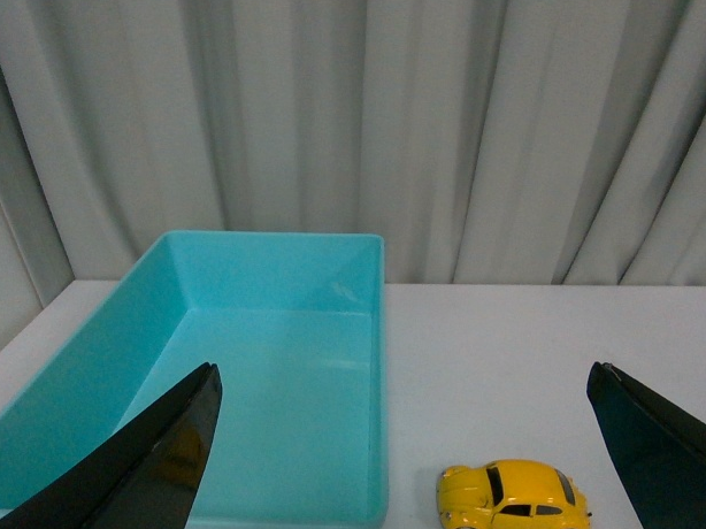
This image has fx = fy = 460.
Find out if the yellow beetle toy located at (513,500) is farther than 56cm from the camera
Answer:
no
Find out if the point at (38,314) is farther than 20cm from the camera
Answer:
yes
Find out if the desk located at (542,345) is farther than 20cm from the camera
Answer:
yes
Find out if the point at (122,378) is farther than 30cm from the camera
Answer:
yes
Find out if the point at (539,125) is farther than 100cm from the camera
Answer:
no
